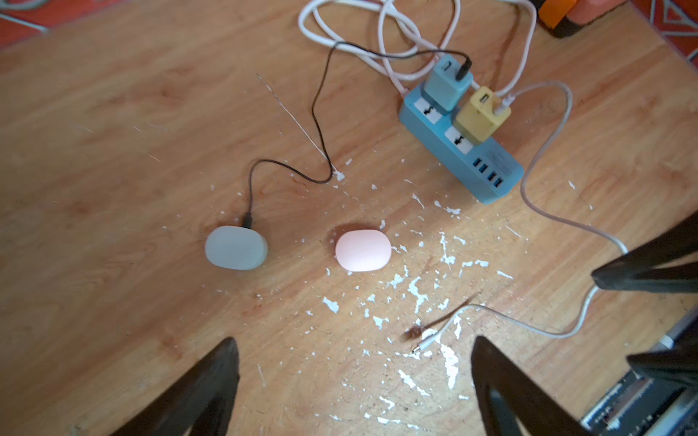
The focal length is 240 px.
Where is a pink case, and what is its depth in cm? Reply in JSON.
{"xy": [362, 249], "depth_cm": 25.5}
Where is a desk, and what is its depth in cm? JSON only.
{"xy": [112, 150], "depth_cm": 29.3}
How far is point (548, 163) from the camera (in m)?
0.316
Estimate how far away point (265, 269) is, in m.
0.271
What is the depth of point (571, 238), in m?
0.295
